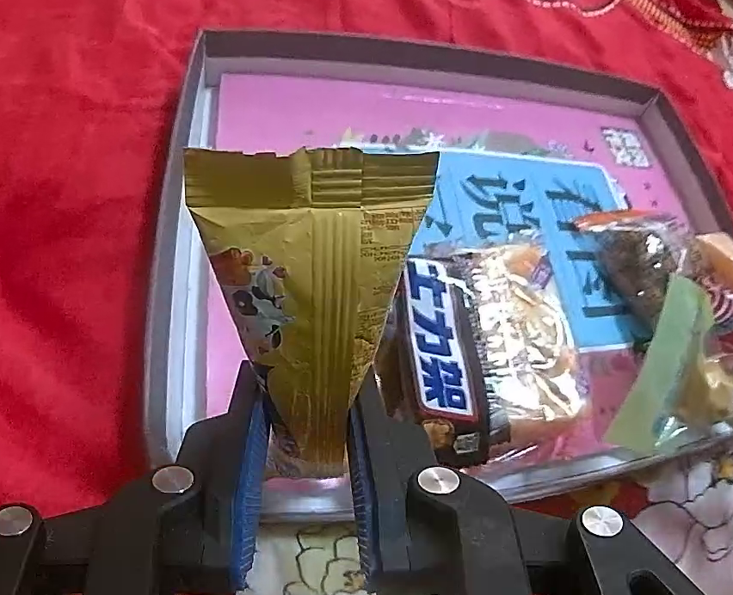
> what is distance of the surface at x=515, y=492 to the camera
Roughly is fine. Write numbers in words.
Eighteen centimetres
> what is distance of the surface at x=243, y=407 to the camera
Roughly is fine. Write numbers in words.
Ten centimetres
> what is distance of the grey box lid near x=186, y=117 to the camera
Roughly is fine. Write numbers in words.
Twenty-two centimetres
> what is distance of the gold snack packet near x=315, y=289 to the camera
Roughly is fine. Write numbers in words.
Nine centimetres
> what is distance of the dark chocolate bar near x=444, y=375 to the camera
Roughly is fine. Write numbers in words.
Seventeen centimetres
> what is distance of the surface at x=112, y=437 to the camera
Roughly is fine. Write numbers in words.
Seventeen centimetres
